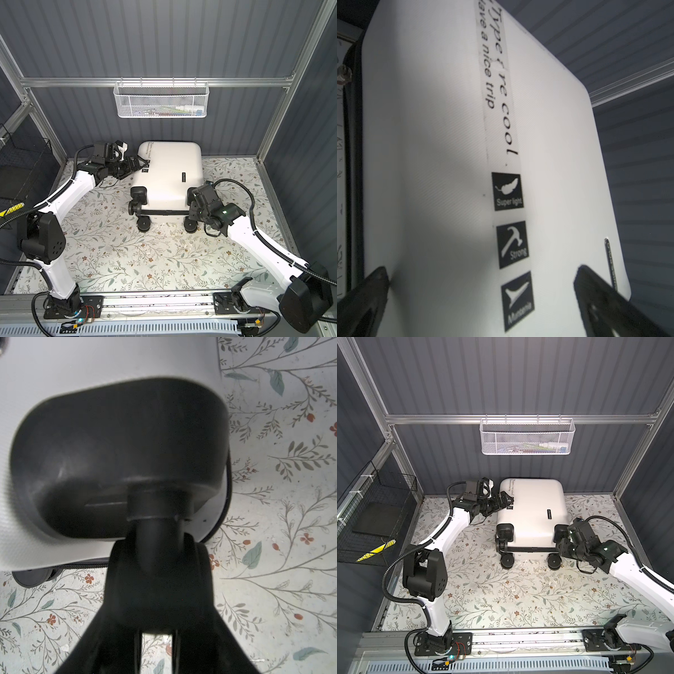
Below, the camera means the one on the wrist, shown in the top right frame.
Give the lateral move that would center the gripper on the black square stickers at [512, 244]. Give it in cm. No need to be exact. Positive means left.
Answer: -2
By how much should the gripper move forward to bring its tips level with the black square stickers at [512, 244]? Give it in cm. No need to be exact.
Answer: 2
